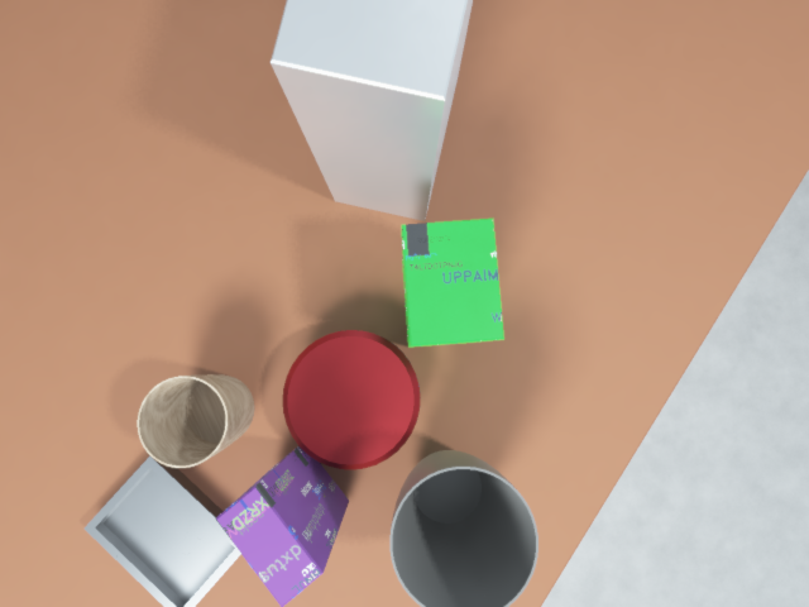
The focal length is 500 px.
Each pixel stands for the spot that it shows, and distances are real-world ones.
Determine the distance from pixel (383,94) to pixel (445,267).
8.3 cm
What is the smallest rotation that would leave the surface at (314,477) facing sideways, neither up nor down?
0 deg
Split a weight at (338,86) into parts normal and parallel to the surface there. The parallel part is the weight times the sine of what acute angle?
90 deg
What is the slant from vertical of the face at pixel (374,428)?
90 deg
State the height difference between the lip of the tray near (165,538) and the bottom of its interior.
0.9 cm
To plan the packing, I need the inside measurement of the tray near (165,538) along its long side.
7.5 cm
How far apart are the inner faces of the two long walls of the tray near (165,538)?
5.0 cm
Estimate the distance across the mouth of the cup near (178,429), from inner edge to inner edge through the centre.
4.8 cm
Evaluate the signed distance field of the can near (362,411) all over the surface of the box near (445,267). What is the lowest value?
0.5 cm
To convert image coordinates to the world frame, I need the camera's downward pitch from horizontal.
85 deg
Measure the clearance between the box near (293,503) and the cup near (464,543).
3.0 cm
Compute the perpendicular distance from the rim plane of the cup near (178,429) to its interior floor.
5.6 cm
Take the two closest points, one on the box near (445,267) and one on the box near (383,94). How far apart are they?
2.8 cm
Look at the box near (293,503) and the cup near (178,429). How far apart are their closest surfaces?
2.7 cm
